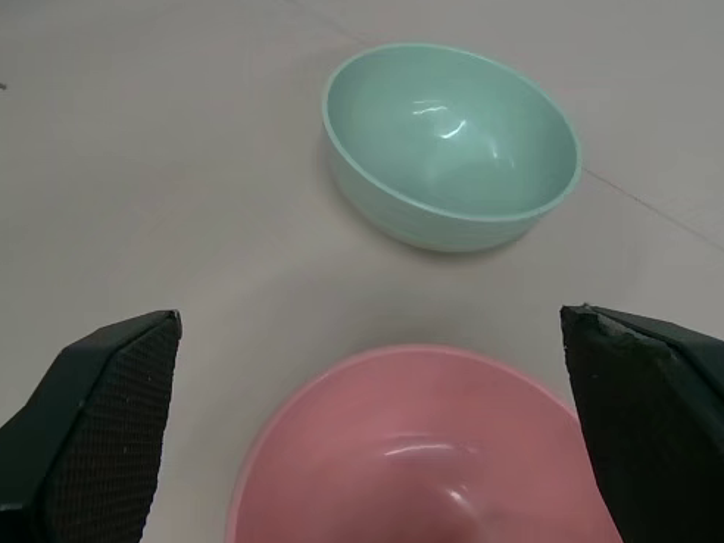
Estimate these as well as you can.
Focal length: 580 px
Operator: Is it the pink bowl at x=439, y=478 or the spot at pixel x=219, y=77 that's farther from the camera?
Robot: The spot at pixel x=219, y=77
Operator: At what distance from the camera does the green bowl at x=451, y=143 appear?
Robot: 13.2 inches
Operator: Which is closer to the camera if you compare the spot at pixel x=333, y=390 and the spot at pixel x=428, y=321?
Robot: The spot at pixel x=333, y=390
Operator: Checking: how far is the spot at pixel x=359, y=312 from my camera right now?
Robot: 10.9 inches
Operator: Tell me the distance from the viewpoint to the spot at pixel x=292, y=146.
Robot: 13.1 inches
